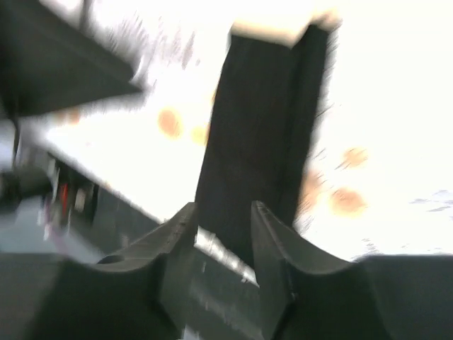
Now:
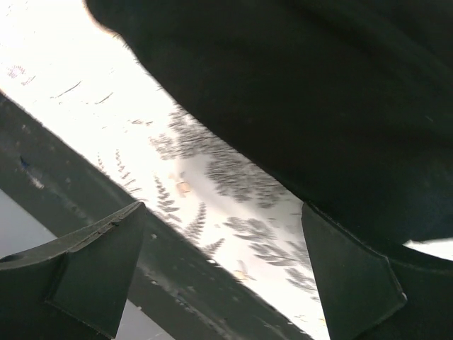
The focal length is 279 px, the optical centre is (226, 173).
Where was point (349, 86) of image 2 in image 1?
[290, 151]
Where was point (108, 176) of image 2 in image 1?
hidden
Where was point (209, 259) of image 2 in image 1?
[242, 278]
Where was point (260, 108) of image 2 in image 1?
[250, 170]
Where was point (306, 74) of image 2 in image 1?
[269, 149]
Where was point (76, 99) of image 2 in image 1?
[153, 184]
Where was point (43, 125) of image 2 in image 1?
[132, 204]
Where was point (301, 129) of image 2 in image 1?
[274, 177]
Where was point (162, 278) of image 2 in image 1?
[213, 303]
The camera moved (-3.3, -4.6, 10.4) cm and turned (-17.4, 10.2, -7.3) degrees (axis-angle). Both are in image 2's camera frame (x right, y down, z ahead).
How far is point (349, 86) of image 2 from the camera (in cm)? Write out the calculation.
Same point in image 1: (290, 151)
Lens distortion: small
With the camera's turn undone = (290, 151) rotated by (17.4, -10.2, 7.3) degrees = (250, 68)
Shift in x = 250 - 349 = -99 px
Pixels from centre = 250 - 226 = 24 px
Depth = (focal length × move right - pixels from centre × move ahead) / shift = (279 × (-3.3) - 24 × 10.4) / (-99) = (-920.7 - 249.6) / (-99) = -1170.3 / (-99) = 11.8 cm
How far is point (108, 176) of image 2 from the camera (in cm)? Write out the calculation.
Same point in image 1: hidden, so can't triangulate
Depth by eye ≈ 21.0 cm
